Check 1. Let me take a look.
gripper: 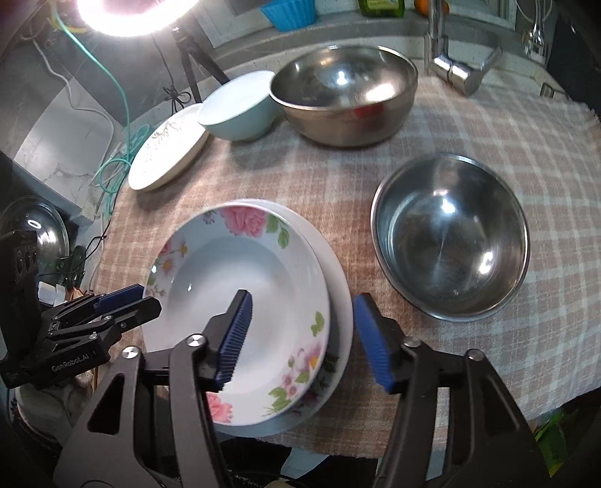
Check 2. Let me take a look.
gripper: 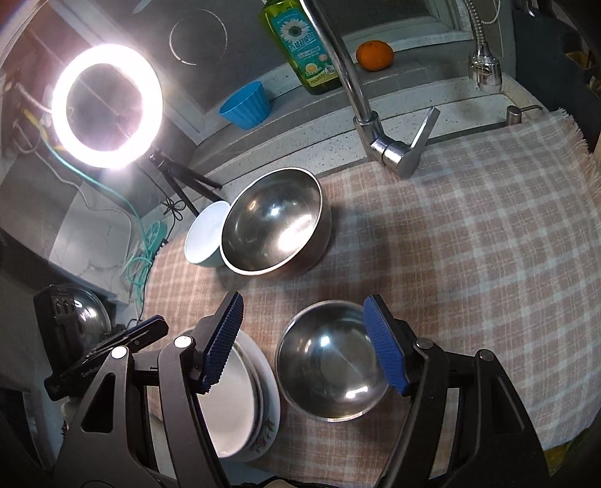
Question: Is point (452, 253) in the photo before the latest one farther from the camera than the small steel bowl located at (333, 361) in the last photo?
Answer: No.

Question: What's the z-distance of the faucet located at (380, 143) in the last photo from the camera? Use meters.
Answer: 0.274

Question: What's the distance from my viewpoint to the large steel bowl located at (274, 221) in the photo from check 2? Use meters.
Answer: 0.307

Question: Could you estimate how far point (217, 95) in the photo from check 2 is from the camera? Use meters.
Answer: 0.476

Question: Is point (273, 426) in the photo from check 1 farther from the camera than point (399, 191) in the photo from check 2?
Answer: No.

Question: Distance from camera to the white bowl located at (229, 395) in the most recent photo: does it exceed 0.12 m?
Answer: Yes.

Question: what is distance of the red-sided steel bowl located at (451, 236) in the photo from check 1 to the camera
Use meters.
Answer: 0.147

